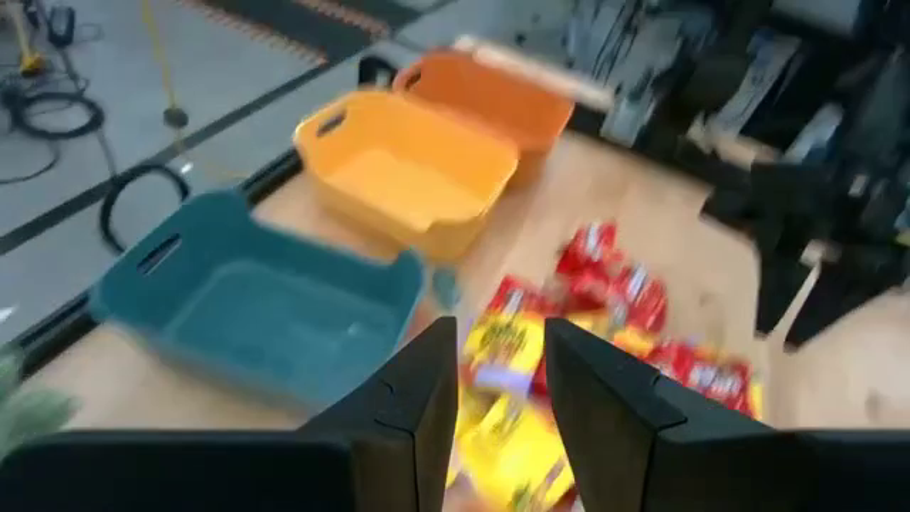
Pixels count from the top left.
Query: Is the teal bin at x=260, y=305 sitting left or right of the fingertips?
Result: left
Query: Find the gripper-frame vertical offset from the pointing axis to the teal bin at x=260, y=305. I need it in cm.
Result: down by 11.6
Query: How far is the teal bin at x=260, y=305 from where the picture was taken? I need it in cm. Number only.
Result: 39.7
